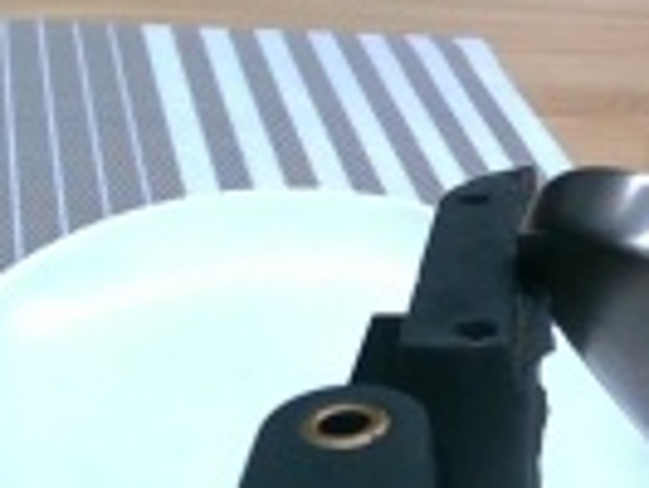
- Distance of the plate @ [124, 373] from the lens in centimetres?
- Roughly 28.7 centimetres
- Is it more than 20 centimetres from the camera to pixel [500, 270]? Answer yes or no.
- No
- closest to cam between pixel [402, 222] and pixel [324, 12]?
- Pixel [402, 222]
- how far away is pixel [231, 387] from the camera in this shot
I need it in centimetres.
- Roughly 28.8 centimetres
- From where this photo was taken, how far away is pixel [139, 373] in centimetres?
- Roughly 28.8 centimetres
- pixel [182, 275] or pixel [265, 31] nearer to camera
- Pixel [182, 275]
